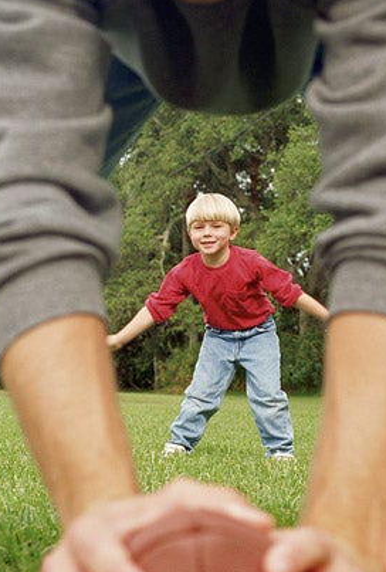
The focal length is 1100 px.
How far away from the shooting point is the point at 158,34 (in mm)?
2125

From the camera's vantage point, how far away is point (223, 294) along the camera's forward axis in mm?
9302

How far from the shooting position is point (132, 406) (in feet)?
72.9

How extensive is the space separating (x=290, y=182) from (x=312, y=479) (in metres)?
38.5

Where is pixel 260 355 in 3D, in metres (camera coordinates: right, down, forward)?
(0.58, 0.60, 9.48)

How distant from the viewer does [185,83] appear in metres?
2.30

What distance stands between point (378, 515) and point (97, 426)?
397mm

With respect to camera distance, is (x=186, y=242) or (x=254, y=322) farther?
(x=186, y=242)

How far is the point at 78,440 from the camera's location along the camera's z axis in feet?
4.85

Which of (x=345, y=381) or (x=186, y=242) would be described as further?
(x=186, y=242)

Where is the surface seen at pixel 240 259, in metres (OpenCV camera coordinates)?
(0.41, -0.23, 9.48)

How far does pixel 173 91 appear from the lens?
2340mm

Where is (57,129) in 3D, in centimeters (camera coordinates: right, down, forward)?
(-21, -24, 173)

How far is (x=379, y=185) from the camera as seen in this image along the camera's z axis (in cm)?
166

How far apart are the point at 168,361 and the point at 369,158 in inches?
1637

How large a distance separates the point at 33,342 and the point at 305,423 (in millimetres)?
14735

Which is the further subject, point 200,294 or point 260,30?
point 200,294

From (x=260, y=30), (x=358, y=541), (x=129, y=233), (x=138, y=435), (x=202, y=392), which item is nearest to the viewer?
(x=358, y=541)

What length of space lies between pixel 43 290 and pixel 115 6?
0.68 meters

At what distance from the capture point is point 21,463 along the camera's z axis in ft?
22.5

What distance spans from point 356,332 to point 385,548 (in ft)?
1.00

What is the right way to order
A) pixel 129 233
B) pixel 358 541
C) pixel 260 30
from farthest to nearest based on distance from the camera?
pixel 129 233, pixel 260 30, pixel 358 541

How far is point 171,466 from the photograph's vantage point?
23.4ft
